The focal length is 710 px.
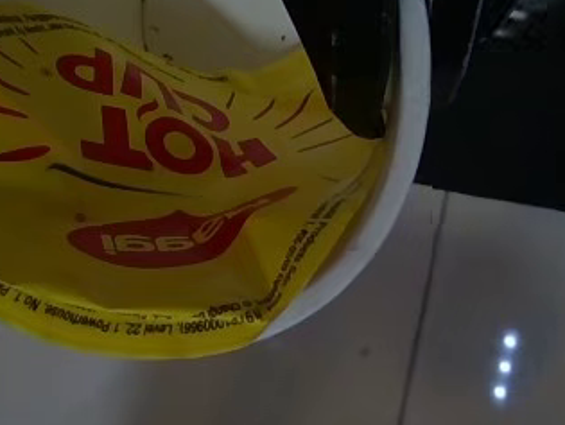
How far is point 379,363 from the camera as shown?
687mm

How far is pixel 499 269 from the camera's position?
670 mm

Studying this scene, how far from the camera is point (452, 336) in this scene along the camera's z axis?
0.679m

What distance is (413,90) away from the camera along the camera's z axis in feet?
0.262

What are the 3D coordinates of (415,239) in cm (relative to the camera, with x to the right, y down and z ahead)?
(12.6, 2.6, 67.4)

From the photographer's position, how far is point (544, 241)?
0.663 meters

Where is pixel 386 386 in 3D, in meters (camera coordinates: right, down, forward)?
(0.101, 0.169, 0.688)

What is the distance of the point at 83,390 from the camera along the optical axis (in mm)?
699

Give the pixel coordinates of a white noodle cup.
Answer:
(103, 142)

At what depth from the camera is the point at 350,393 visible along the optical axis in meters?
0.692

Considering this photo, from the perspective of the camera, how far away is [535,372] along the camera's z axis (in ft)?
2.212
